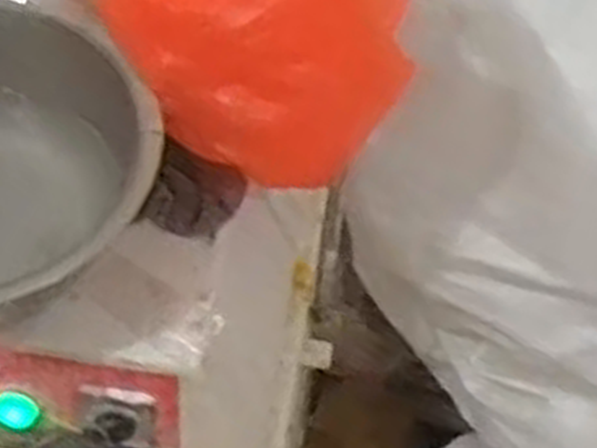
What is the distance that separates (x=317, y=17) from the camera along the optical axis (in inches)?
25.50

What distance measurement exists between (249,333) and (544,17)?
30.9 cm

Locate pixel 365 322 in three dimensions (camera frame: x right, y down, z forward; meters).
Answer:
(0.067, 0.099, 1.193)

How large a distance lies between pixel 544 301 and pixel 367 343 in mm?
326

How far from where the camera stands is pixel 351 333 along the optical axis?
1.193 meters

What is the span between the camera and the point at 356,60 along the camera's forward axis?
674 mm

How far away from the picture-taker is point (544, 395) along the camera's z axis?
93.6cm

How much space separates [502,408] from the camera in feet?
3.175

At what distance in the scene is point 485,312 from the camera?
91.7 centimetres

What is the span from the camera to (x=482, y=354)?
3.122 feet

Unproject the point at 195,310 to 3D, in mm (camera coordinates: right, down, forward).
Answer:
(-60, 50, 684)

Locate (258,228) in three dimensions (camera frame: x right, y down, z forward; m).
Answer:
(-0.026, 0.003, 0.764)

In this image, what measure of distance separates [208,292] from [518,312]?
1.023 feet

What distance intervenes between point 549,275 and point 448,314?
0.287 feet

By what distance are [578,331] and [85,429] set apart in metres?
0.398

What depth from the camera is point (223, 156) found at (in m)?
0.664

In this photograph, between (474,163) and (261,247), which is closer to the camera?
(261,247)

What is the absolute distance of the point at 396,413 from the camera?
4.022 ft

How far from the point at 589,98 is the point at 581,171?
0.054m
